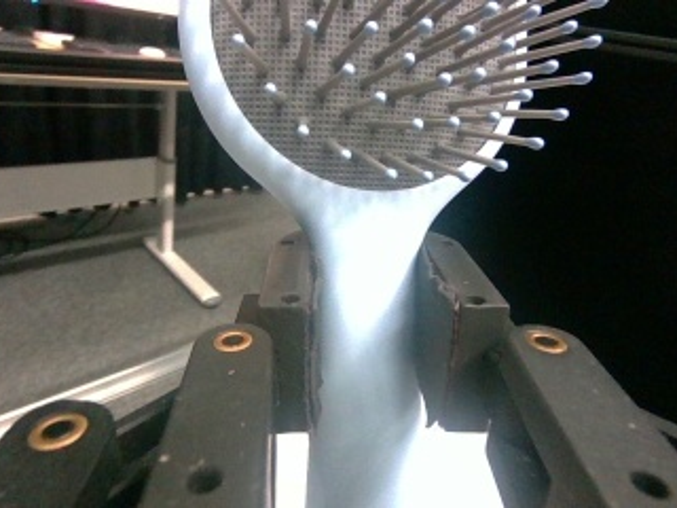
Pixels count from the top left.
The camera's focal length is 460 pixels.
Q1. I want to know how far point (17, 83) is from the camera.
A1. approx. 73.6 centimetres

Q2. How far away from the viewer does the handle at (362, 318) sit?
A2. approx. 8.5 centimetres

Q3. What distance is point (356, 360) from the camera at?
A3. approx. 8.7 centimetres

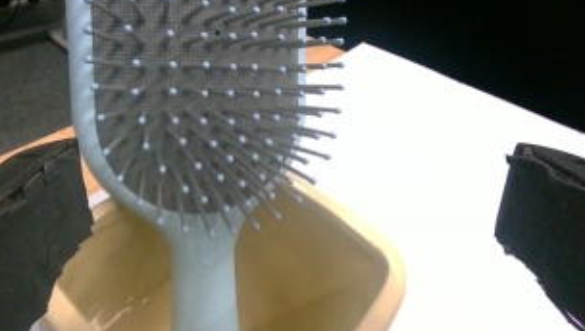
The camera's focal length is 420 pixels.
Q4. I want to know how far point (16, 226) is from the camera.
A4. approx. 6.3 centimetres

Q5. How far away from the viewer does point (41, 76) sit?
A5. approx. 137.7 centimetres

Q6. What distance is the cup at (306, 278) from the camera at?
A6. approx. 15.8 centimetres

